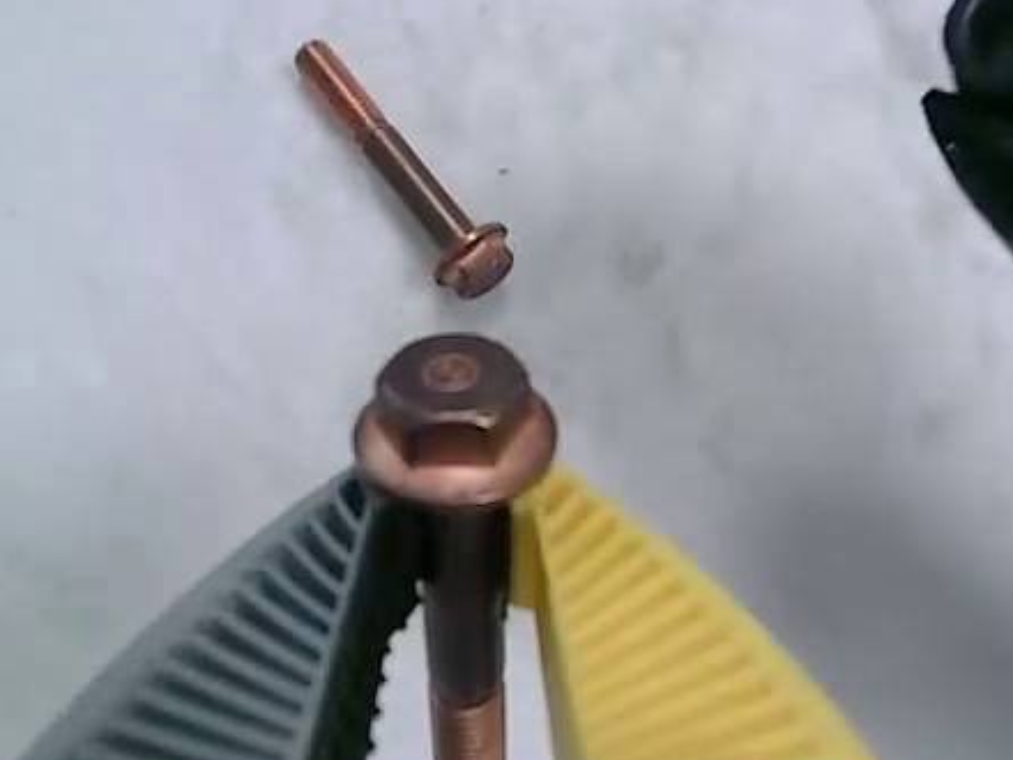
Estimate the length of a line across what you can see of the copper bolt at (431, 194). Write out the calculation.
Real size ≈ 6.2 cm
Opposite edges: (354, 76), (491, 286)
Apparent size = sqrt((491 - 354)^2 + (286 - 76)^2) = 251 px
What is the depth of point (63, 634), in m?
0.251
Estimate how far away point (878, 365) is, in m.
0.232
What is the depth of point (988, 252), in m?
0.231
